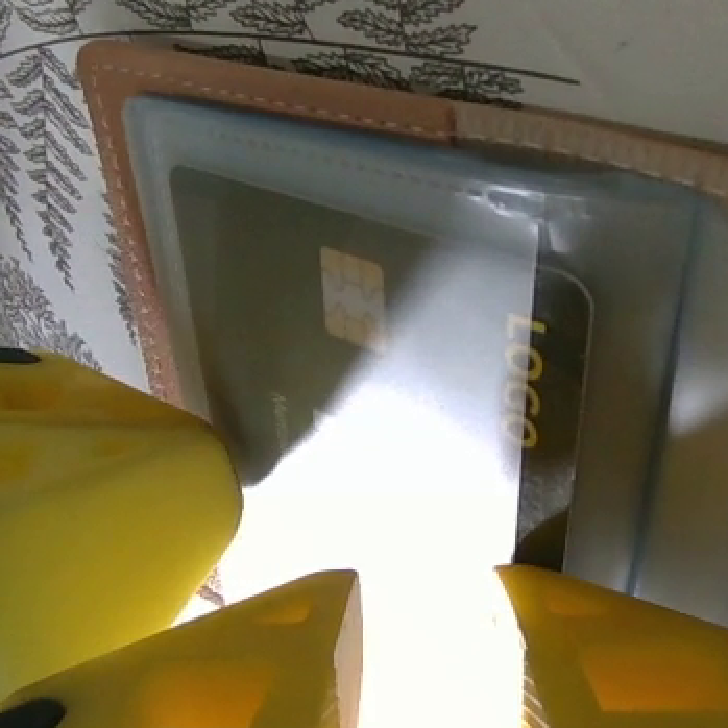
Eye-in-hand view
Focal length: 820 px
For this frame, decide whether the end effector is aligned with the credit card seen at <268, 295> to within 2 inches. Answer yes or no.
yes
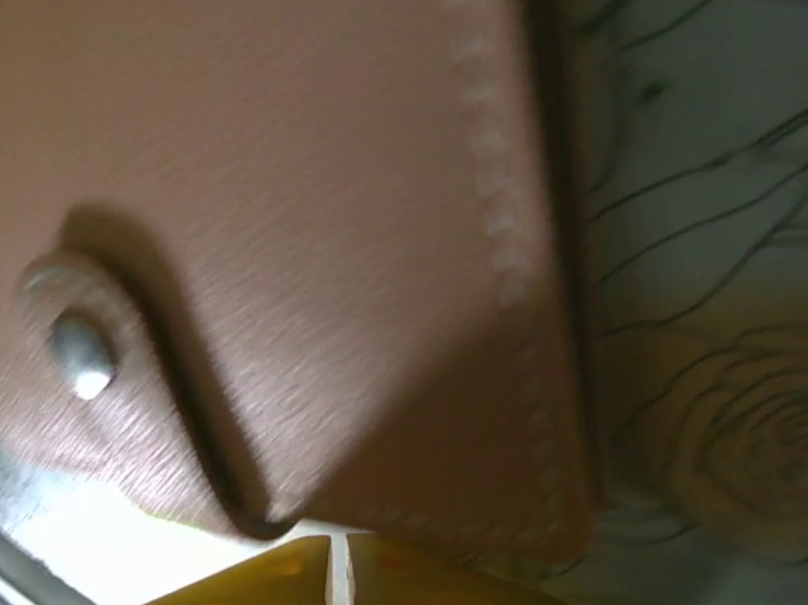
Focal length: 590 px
For this frame, decide whether the end effector is aligned with the snap stud seen at <81, 352> to within 1 inch. Answer yes or no.
no
